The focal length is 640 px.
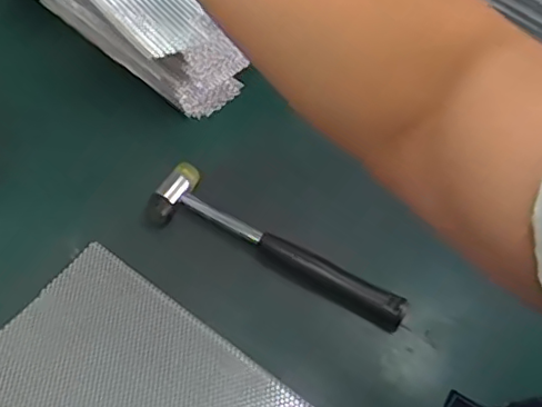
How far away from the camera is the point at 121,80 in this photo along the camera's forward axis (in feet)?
2.15

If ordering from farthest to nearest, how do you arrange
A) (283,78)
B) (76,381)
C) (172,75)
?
(172,75) → (76,381) → (283,78)

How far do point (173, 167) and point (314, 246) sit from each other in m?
0.14

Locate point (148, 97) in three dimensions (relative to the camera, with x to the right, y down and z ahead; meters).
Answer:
(-0.124, -0.107, 0.641)

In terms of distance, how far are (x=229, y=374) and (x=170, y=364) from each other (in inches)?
1.85

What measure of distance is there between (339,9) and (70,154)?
1.205 ft

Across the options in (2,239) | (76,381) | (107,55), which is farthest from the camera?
(107,55)

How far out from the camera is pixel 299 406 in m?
0.47

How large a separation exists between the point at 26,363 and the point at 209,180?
21.7 cm

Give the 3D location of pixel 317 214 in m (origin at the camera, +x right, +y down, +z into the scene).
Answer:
(0.040, 0.009, 0.562)

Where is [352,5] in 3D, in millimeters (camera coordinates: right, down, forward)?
(41, -99, 320)

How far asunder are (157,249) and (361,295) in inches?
7.24

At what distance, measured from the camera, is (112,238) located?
1.862 feet

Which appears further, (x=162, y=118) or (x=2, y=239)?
(x=162, y=118)

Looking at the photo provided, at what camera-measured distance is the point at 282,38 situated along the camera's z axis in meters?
0.34

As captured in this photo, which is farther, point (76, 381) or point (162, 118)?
point (162, 118)

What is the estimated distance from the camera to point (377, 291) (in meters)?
0.52

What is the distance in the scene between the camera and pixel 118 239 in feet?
1.86

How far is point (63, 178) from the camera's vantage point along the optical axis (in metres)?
0.59

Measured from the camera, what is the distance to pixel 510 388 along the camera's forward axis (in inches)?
19.77

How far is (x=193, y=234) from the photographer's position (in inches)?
22.10

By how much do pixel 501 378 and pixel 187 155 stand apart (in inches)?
12.68

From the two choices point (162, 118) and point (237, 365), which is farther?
point (162, 118)
